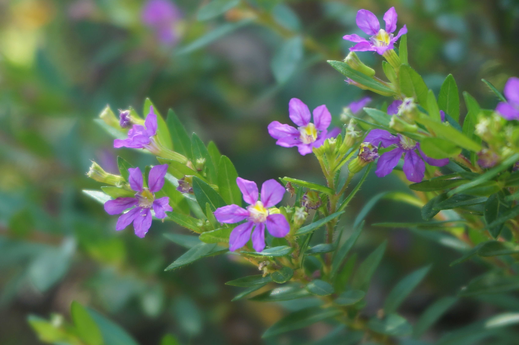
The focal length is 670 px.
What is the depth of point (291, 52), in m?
0.187
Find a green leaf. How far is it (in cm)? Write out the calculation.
Pixel: (300, 320)
Endpoints: (261, 336), (339, 310)
Size in the image = √((339 − 261)² + (336 − 310)²) = 82 px
True size ≈ 1.7 cm
Depth = focal length × true size / size in the image = 670 × 1.7 / 82 = 13.9 cm
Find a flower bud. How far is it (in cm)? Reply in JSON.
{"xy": [104, 175], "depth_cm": 12.9}
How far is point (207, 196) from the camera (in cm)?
12.2
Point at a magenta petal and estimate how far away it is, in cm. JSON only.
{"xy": [230, 214], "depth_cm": 11.6}
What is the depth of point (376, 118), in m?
0.112
